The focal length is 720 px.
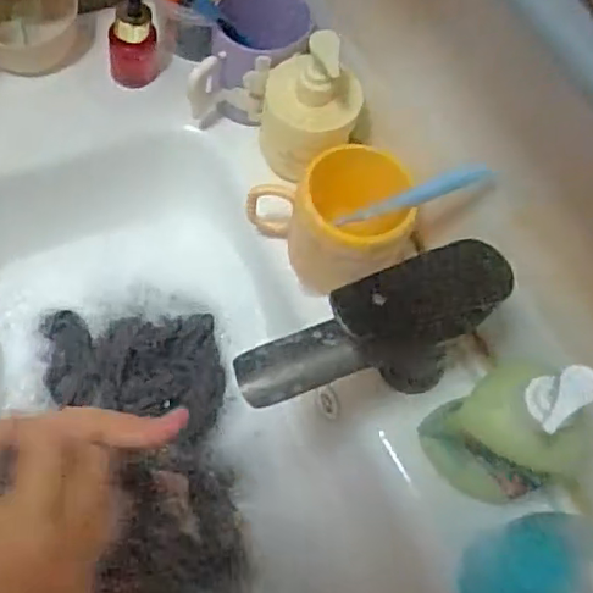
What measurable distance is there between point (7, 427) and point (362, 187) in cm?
33.8

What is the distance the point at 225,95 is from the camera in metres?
0.643

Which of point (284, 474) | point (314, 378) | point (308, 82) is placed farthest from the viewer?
point (284, 474)

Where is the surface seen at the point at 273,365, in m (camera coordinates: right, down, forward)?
(-0.016, 0.040, 0.442)

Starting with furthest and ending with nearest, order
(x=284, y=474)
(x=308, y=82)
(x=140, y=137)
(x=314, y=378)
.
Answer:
(x=140, y=137)
(x=284, y=474)
(x=308, y=82)
(x=314, y=378)

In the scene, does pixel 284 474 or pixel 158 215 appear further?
pixel 158 215

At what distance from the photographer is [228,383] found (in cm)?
65.5

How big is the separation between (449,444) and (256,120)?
0.324 meters

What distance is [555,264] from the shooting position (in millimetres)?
511

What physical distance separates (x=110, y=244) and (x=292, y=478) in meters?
0.274

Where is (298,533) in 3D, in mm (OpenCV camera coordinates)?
(-3, 186, 607)

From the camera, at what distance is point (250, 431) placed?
63.5 cm

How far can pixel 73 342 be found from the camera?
2.133ft

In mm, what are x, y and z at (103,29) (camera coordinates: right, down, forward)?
(-205, -283, 715)

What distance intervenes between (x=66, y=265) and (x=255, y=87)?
250 mm

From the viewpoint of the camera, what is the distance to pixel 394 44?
2.008 ft

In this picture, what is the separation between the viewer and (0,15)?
0.666 m

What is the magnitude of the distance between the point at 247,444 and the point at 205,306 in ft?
0.448

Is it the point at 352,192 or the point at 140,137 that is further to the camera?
the point at 140,137

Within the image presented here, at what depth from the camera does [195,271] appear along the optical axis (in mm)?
696

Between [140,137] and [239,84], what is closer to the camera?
[239,84]

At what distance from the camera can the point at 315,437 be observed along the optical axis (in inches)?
24.32

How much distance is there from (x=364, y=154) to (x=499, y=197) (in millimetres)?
102
